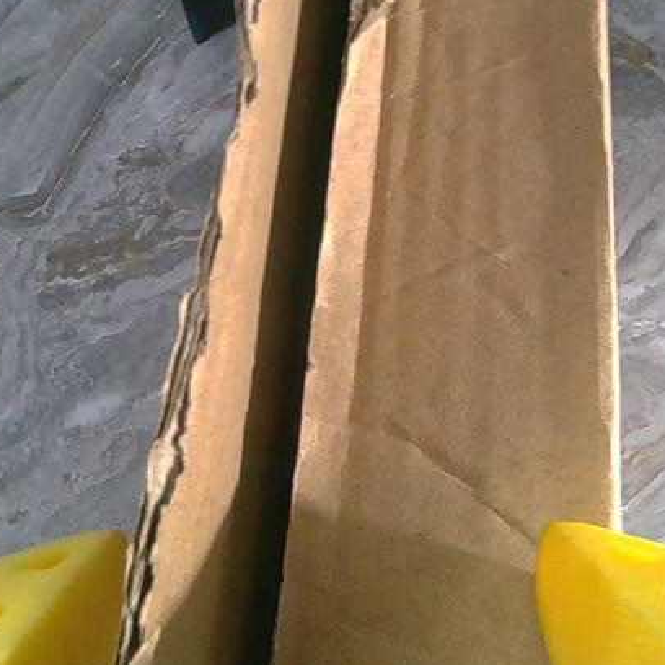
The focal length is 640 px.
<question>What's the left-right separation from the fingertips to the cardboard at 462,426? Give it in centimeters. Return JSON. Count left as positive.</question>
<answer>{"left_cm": -2.0}</answer>
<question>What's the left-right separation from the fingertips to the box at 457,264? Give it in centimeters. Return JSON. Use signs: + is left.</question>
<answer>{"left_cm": -2.1}</answer>
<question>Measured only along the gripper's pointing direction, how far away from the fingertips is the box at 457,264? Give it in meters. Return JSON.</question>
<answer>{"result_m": 0.032}</answer>
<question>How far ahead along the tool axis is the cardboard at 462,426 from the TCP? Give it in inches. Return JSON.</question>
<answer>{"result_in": 0.6}</answer>
